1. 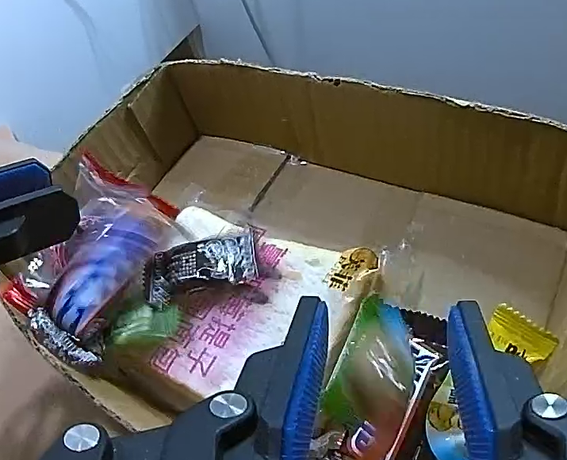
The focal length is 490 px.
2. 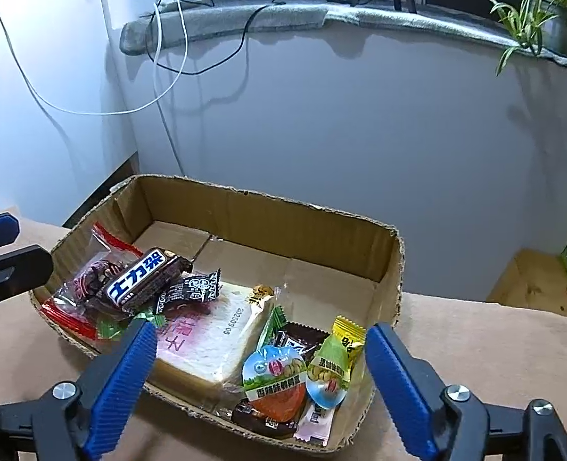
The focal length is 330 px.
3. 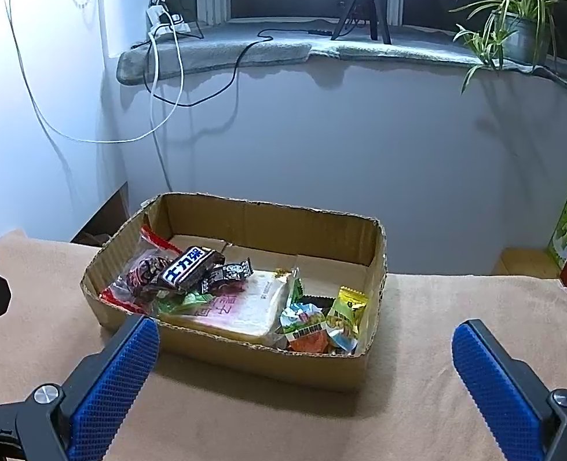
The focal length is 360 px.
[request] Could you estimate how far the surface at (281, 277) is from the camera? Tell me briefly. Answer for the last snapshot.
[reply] It's 31.7 cm away.
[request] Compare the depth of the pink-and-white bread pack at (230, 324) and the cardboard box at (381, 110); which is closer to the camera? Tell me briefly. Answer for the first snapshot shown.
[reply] The pink-and-white bread pack is closer.
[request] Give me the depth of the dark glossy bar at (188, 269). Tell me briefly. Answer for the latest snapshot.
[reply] 30.2 cm from the camera.
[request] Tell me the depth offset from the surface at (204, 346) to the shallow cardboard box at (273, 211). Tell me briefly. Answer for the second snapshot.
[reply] Around 8.2 cm, I think.
